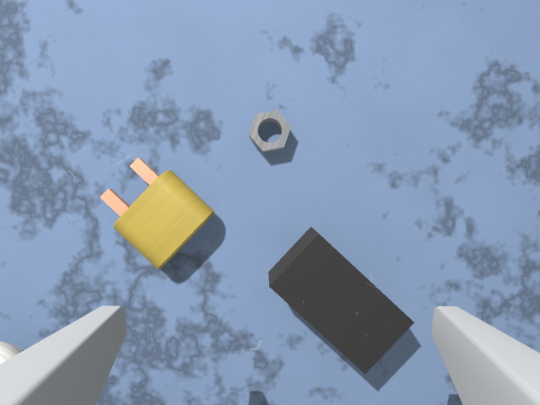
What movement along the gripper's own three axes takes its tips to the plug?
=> 5.8 cm to the left, then 0.6 cm up, then 8.0 cm forward
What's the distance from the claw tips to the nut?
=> 11.3 cm
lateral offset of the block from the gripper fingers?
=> 2.9 cm to the right
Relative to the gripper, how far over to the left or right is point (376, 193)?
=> 5.4 cm to the right
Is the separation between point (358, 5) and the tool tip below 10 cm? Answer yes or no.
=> No
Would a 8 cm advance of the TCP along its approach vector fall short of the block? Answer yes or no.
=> No
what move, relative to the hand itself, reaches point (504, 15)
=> 12.1 cm to the right, then 10.2 cm up, then 13.1 cm forward
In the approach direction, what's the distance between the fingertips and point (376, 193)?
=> 10.4 cm
